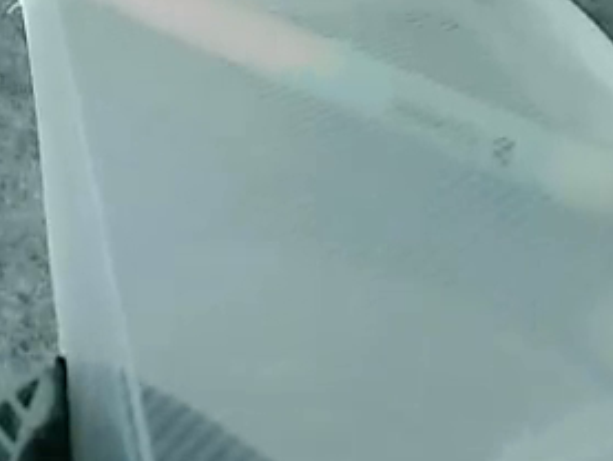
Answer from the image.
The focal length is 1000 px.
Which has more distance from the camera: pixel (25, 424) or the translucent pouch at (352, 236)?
the translucent pouch at (352, 236)

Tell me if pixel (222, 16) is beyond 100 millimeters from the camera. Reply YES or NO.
YES

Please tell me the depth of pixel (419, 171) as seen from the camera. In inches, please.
roughly 8.3 inches

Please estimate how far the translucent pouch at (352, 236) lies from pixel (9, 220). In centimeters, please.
roughly 10.7 centimeters

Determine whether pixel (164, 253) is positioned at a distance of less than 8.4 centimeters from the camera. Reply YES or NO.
NO

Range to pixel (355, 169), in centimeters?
roughly 20.9 centimeters

